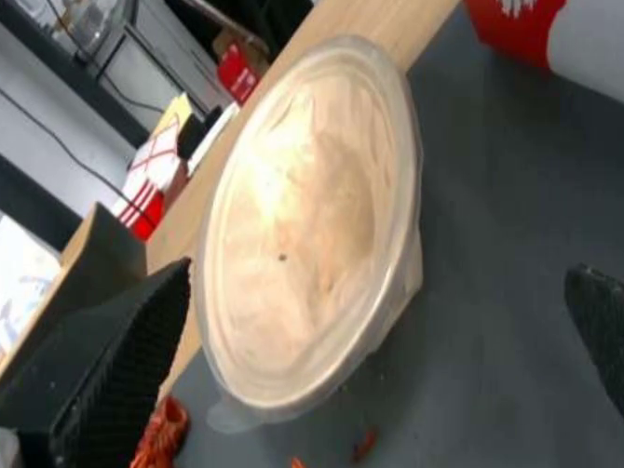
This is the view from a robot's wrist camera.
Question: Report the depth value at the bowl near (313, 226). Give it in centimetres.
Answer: 31.9 centimetres

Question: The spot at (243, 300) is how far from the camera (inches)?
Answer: 11.1 inches

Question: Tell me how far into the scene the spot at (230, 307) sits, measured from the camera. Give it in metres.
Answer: 0.273 metres

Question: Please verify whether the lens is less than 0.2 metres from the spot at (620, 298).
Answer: yes

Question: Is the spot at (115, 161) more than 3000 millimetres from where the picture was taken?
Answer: no

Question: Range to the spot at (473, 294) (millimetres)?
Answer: 221 millimetres

